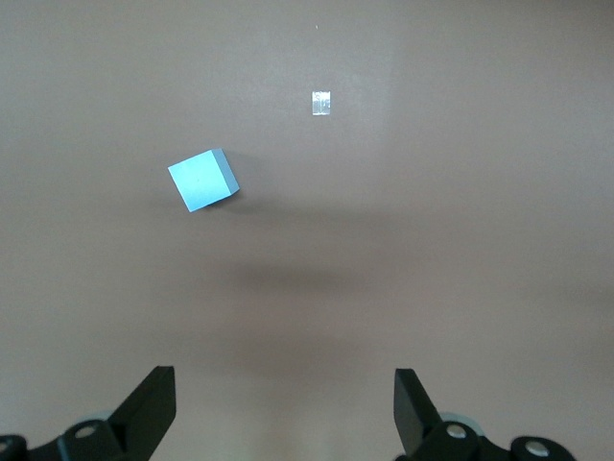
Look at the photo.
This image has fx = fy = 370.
Q1. Where does the blue block at 203,181 sit laterally compared with the fingertips (cm)?
A1. Left 12.4 cm.

Q2. How far vertically does the blue block at 203,181 sit from the gripper's forward line, in the gripper's own frame (cm)?
A2. Up 10.3 cm.

Q3. find the forward offset of the blue block at 203,181 from the fingertips along the gripper's pointing direction
[cm]
A3. Approx. 31.4 cm.

